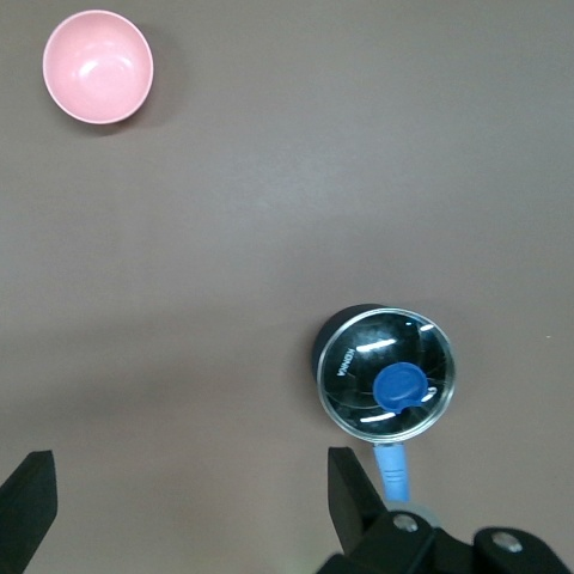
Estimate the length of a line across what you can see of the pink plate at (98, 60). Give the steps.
True size ≈ 13.7 cm
Opposite edges: (43, 66), (152, 66)
Size in the image = 152 - 43 = 109 px
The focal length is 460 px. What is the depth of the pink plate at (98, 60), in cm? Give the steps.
Depth = focal length × true size / size in the image = 460 × 13.7 / 109 = 57.8 cm
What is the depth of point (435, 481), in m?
0.678
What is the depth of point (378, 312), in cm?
56.8
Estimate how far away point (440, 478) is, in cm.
67.8
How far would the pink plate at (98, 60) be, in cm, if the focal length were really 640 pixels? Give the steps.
Depth = focal length × true size / size in the image = 640 × 13.7 / 109 = 80.4 cm
